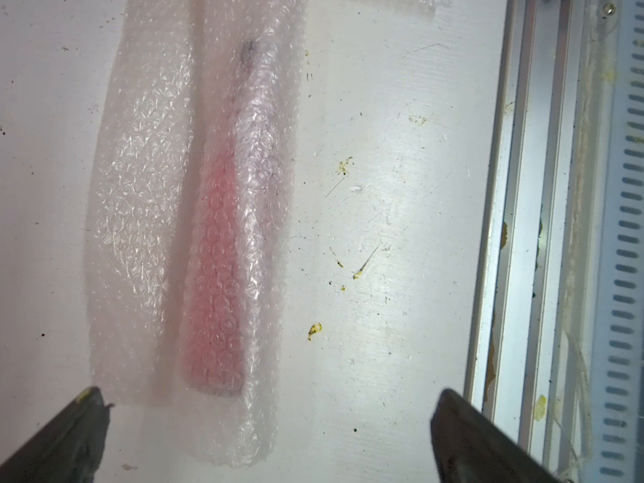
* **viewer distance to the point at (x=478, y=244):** 0.290 meters
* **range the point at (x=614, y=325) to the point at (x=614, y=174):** 0.110 meters
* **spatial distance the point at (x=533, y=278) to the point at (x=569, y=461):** 0.125 meters
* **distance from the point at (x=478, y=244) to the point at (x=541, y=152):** 0.088 meters
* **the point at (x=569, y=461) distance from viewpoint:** 0.297 meters
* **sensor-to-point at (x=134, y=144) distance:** 0.234 meters
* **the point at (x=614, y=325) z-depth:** 0.307 meters
